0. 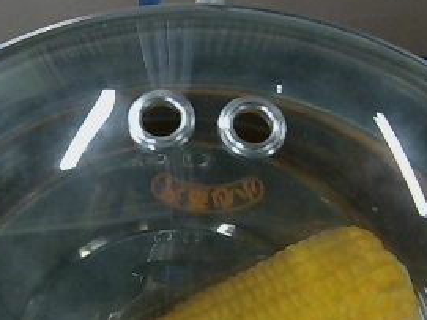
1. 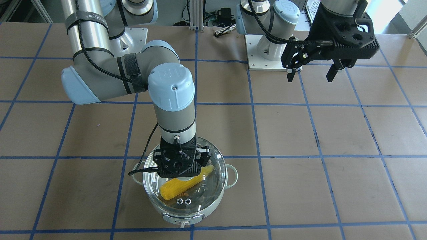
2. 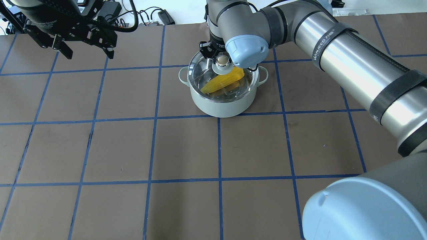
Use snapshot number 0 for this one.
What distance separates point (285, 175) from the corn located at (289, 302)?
approx. 2 in

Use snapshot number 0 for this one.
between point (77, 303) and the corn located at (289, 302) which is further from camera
point (77, 303)

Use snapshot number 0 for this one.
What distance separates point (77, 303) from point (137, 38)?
approx. 5 in

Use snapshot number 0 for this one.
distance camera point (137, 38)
approx. 8 in

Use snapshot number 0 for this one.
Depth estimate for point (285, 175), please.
approx. 10 in

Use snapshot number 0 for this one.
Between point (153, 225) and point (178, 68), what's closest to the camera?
point (178, 68)

